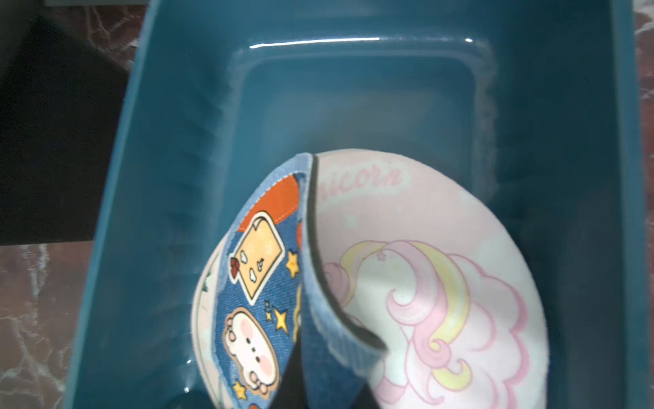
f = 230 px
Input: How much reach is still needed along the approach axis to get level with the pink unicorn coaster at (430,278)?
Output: 0.037 metres.
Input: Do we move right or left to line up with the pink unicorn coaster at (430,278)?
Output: Right.
